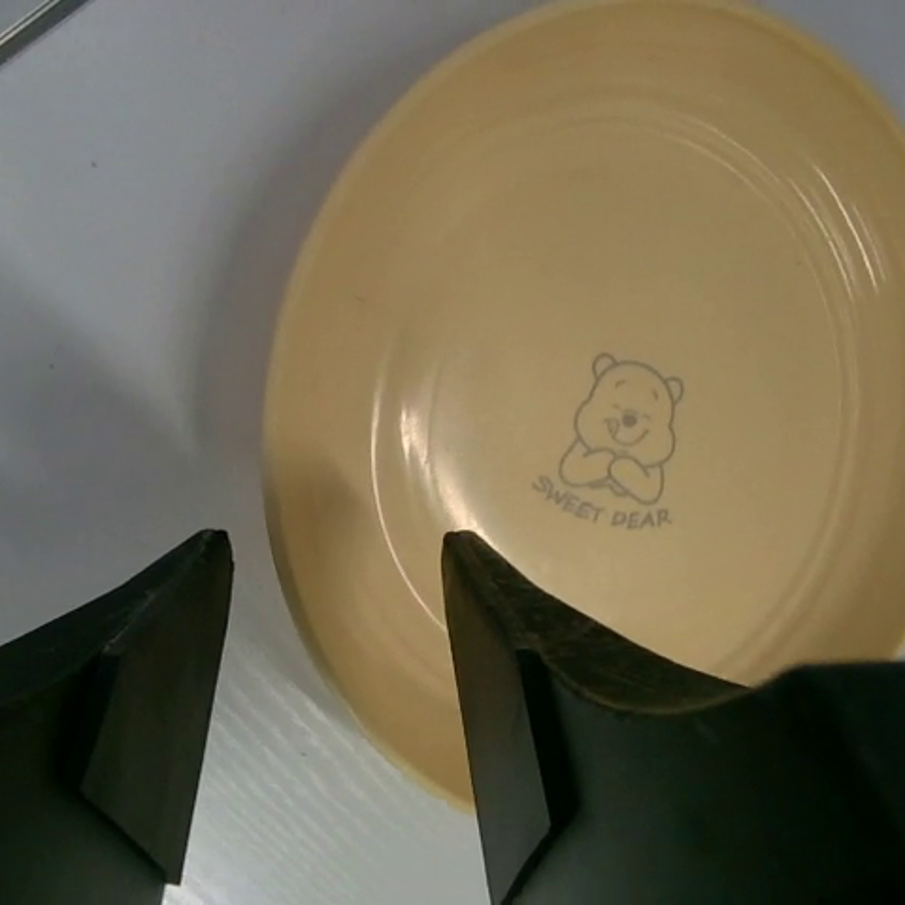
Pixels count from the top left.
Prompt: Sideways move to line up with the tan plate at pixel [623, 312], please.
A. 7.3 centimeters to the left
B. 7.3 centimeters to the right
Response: B.

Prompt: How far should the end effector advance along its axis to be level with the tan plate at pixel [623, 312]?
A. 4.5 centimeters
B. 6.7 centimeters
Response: B.

